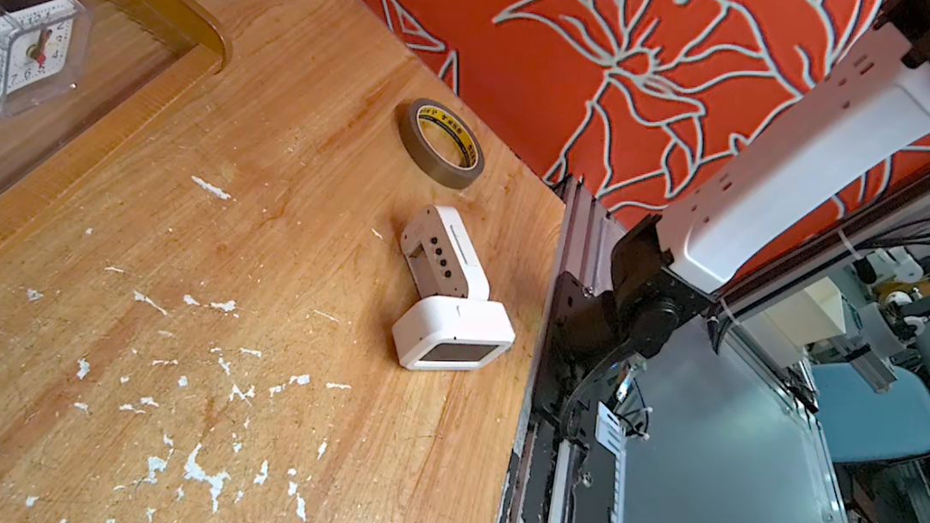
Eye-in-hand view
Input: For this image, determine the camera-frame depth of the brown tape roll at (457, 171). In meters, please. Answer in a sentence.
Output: It's roughly 0.587 m from the lens.
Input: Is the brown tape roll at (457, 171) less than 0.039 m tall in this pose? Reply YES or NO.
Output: YES
